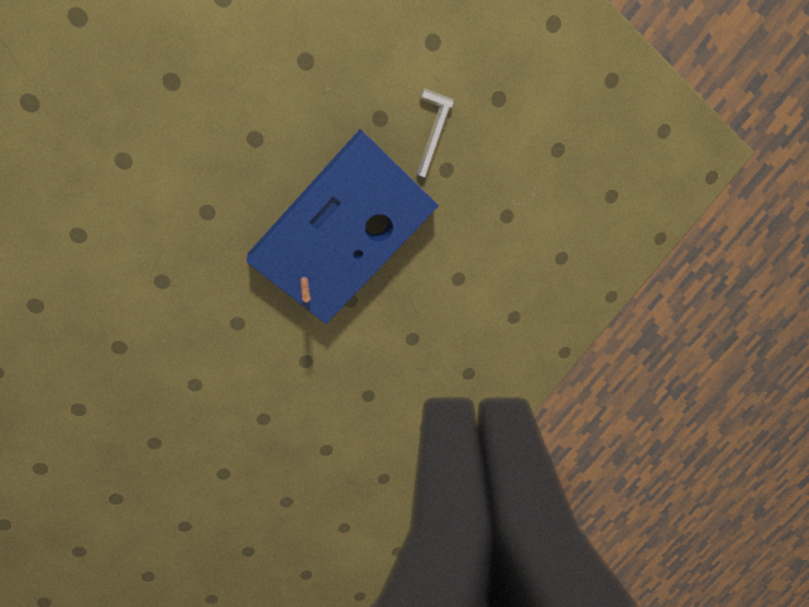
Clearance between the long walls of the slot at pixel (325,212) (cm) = 0.7
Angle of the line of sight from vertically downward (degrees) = 25
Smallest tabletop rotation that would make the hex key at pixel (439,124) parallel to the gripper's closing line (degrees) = 70
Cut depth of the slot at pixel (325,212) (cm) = 0.3
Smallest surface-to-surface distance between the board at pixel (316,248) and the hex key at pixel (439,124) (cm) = 0.5
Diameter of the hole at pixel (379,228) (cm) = 1.8
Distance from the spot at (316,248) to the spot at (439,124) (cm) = 11.1
